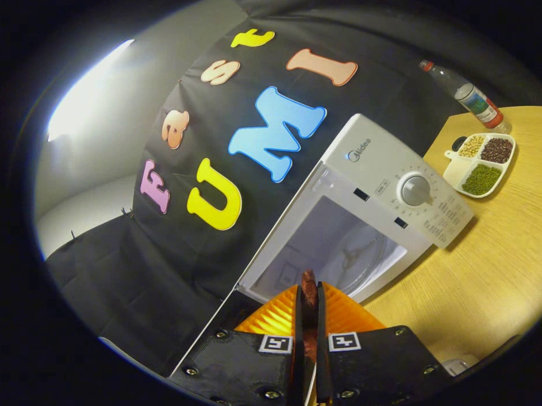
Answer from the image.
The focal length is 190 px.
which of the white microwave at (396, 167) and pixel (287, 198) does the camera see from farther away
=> Pixel (287, 198)
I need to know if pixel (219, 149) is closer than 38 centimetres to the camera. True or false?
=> False
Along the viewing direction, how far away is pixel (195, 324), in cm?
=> 76.4 centimetres
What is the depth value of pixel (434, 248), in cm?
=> 20.8 centimetres
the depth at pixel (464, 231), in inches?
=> 6.3 inches
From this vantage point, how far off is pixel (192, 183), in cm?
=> 87.7 centimetres
